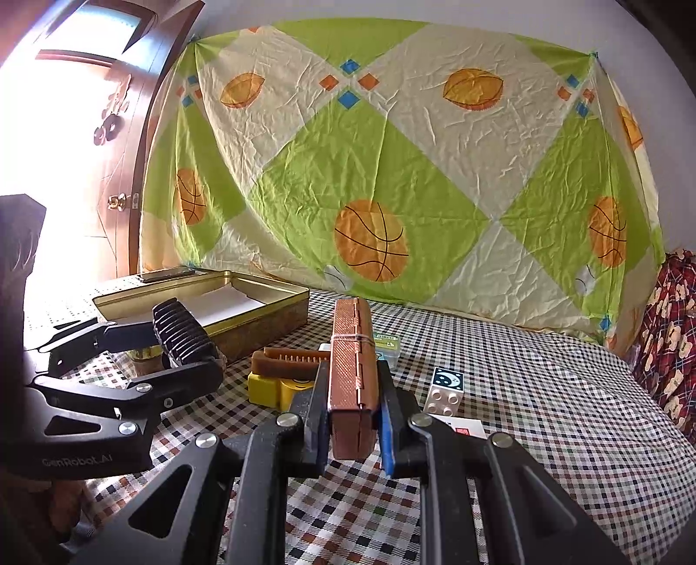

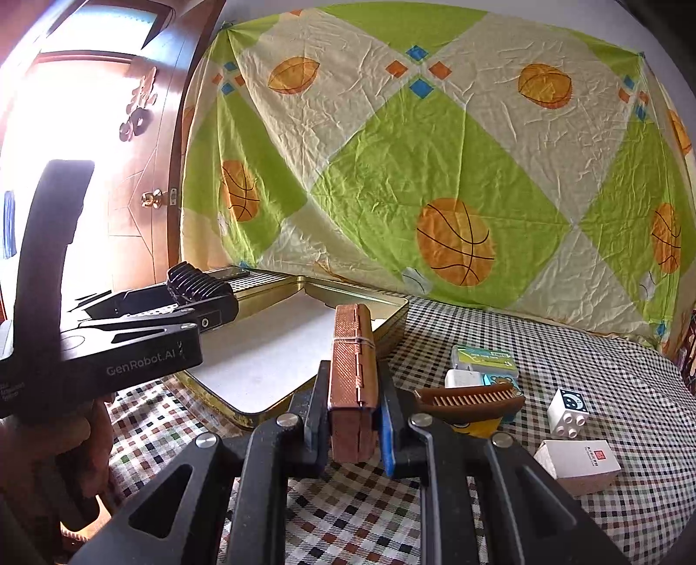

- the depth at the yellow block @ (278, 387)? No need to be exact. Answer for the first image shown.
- The yellow block @ (278, 387) sits about 20 cm away.
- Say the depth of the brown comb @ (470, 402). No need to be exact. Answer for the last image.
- Its depth is about 17 cm.
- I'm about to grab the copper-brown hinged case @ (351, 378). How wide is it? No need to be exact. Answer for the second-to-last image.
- 2 cm, roughly.
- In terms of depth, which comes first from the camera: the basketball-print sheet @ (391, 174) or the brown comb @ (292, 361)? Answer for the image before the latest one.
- the brown comb
